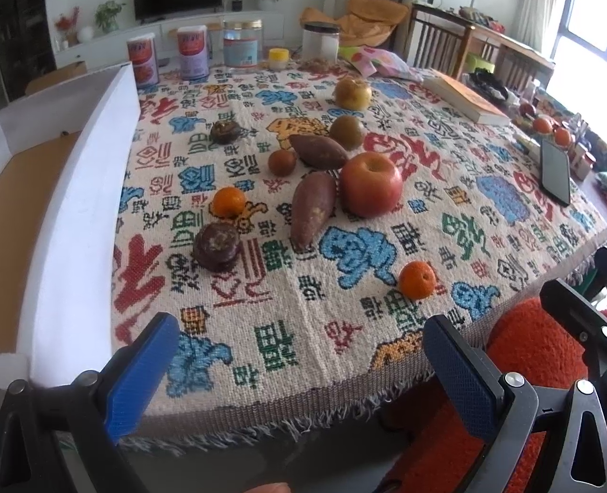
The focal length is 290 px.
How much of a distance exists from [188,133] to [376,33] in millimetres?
1876

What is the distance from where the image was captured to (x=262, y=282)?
9.75 inches

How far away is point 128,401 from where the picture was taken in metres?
0.065

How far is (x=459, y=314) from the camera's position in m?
0.239

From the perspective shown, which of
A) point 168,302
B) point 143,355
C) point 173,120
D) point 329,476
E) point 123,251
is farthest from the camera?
point 329,476

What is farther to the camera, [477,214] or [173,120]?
[173,120]

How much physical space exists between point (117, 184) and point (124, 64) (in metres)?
0.240

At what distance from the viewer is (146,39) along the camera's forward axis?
43.0cm

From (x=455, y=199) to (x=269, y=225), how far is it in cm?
24.1

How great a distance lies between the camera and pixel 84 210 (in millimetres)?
191

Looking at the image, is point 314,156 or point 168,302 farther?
point 314,156

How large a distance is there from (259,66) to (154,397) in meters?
0.649

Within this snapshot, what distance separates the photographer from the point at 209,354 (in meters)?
0.204

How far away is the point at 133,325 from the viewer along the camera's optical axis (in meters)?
0.207

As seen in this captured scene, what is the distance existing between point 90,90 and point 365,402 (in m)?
0.574

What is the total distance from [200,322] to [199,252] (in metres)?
0.058

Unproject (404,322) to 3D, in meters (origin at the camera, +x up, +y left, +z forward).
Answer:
(-0.065, -0.085, 0.232)

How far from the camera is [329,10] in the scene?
7.148 feet

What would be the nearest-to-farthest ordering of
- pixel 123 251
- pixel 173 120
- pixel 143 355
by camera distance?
pixel 143 355, pixel 123 251, pixel 173 120

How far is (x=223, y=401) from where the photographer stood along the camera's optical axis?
18.2 centimetres

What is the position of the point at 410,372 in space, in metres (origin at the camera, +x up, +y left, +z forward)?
(-0.105, -0.088, 0.216)

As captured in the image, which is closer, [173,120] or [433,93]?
[173,120]

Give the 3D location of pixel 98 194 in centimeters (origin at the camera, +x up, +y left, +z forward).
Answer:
(4.6, 19.3, 22.4)
